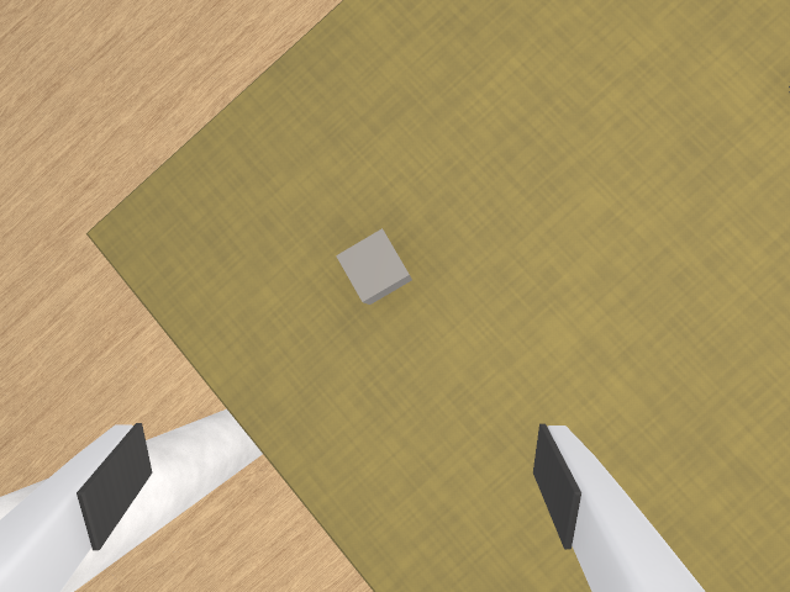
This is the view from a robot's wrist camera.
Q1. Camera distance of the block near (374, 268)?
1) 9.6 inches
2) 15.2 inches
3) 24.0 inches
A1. 1

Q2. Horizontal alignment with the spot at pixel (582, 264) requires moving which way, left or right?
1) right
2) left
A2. 1

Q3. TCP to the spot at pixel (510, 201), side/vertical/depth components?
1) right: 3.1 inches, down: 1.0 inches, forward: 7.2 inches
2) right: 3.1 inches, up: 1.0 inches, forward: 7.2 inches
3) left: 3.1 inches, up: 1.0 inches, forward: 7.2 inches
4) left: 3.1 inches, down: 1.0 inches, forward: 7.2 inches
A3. 2

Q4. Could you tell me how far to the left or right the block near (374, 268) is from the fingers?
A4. Right: 0.1 inches

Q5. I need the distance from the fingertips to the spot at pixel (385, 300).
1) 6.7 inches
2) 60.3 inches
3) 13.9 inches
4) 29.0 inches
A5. 1

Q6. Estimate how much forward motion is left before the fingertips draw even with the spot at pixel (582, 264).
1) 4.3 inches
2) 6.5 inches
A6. 2

